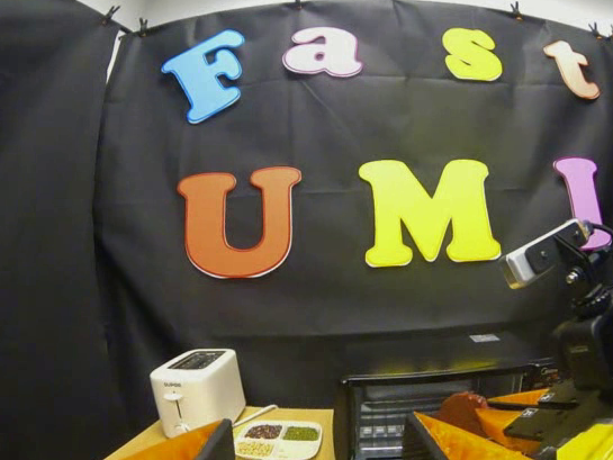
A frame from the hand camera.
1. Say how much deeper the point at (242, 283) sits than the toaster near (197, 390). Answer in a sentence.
My estimate is 28.5 cm.
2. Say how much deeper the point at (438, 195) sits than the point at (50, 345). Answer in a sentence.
My estimate is 21.0 cm.
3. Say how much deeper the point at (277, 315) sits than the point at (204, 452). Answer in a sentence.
My estimate is 67.0 cm.
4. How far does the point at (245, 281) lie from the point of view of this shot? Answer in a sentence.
I'd estimate 79.2 cm.
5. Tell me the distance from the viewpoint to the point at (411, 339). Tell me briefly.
Looks like 72.6 cm.
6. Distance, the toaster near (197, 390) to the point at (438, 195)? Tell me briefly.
Roughly 69.1 cm.
